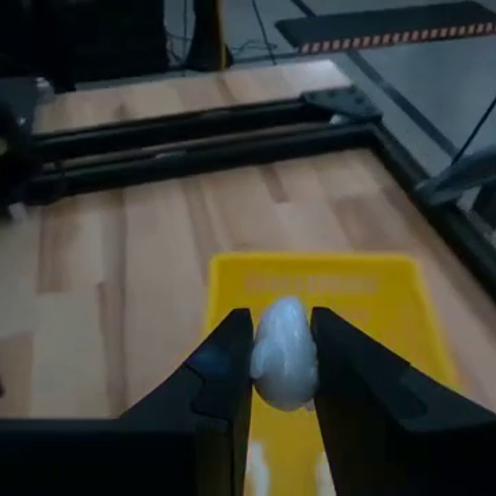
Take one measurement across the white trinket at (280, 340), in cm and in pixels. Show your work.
Physical size ≈ 2.5 cm
Edges: (278, 299), (286, 410)
Apparent size = √((286 - 278)² + (410 - 299)²) = 111 px
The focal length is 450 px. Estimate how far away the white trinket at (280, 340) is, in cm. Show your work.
Depth = focal length · physical size / apparent size = 450 · 2.5 / 111 = 10.1 cm
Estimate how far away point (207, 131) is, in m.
0.417
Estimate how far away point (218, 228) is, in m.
0.346
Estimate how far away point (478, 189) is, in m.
0.354
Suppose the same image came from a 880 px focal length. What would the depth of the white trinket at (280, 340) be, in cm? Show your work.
Depth = focal length · physical size / apparent size = 880 · 2.5 / 111 = 19.8 cm
